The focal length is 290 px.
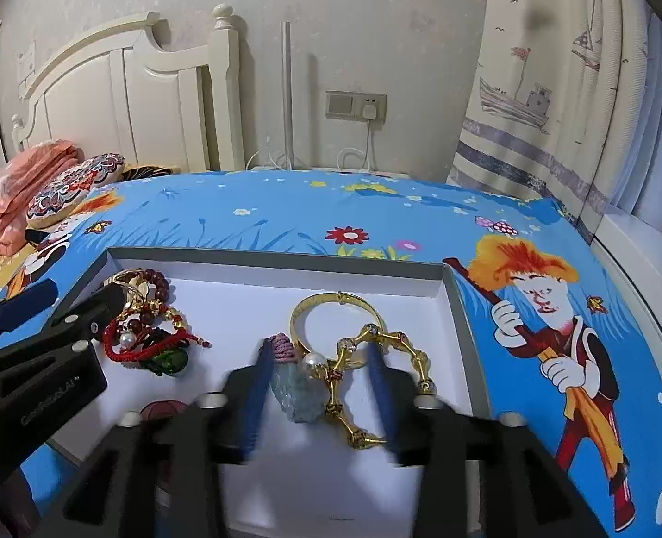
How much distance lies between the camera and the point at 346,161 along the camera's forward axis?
0.841 m

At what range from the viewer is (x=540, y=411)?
132 millimetres

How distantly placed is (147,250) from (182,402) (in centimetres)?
13.2

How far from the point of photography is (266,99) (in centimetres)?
73.9

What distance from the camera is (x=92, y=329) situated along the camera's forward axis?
93mm

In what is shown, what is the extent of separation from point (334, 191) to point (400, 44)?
615 mm

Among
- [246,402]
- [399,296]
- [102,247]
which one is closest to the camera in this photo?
[246,402]

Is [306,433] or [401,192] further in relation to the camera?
[401,192]

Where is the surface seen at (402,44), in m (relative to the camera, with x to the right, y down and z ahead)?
(0.205, -0.626, 0.597)

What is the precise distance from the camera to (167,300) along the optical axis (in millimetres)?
193

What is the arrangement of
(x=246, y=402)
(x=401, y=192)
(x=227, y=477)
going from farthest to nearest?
(x=401, y=192)
(x=227, y=477)
(x=246, y=402)

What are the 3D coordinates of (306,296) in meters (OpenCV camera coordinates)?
(-0.017, 0.019, 0.201)

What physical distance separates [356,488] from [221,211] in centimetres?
30.5

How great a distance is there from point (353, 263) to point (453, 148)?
770 mm

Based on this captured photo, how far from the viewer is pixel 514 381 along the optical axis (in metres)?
0.152

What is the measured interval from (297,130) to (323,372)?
812mm

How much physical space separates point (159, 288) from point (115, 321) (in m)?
0.045

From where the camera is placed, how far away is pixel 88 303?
96 mm

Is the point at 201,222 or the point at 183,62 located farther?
the point at 183,62

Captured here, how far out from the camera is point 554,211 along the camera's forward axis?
34.6 centimetres

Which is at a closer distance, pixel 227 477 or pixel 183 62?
pixel 227 477

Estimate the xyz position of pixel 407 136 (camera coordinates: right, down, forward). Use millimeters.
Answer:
(230, -396, 770)

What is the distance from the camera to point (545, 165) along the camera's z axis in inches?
16.71
